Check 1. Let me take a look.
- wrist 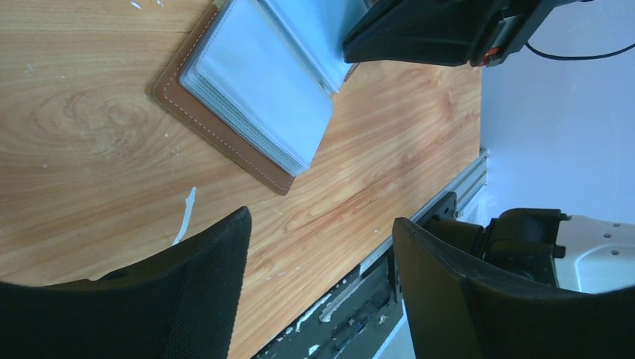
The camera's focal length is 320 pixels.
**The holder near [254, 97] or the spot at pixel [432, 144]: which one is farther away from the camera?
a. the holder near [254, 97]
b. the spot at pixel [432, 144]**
b.

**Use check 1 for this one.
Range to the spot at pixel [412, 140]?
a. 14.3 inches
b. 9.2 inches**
a.

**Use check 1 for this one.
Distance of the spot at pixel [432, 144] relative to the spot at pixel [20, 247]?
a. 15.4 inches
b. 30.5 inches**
a.

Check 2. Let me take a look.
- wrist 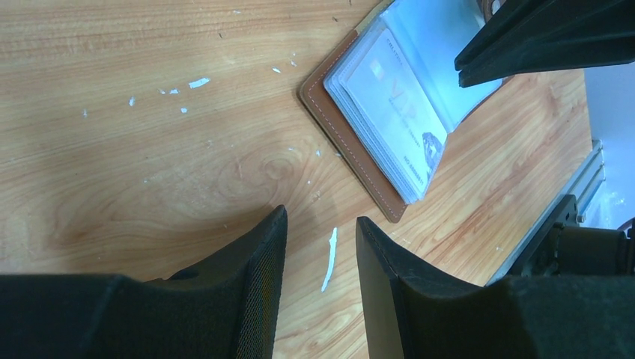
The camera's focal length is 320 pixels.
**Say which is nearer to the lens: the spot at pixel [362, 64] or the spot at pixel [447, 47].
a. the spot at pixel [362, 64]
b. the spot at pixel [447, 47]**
a.

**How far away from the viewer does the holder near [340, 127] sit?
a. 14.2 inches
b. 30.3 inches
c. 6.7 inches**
c.

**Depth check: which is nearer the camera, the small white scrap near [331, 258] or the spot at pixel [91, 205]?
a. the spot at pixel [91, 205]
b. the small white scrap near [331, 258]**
a.

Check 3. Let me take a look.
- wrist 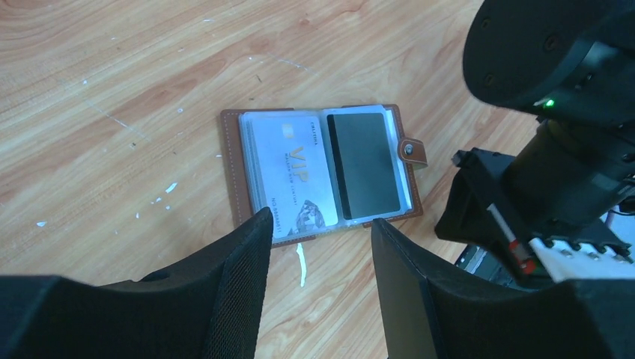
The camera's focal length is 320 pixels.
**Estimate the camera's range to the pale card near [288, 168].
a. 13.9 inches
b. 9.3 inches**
b.

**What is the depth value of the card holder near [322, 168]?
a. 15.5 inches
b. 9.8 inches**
b.

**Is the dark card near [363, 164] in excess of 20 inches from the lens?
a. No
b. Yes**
a.

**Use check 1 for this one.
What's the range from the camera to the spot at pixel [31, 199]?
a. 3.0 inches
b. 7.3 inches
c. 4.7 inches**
c.

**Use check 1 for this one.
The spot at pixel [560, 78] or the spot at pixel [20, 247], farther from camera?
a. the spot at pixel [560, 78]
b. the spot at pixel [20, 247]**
a.

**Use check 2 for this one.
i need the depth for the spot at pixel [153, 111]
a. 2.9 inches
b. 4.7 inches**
b.

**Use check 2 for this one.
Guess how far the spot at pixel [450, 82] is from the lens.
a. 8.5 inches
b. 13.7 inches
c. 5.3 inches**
a.

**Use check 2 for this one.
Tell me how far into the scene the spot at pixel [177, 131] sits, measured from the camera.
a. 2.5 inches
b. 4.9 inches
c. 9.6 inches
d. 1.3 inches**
b.

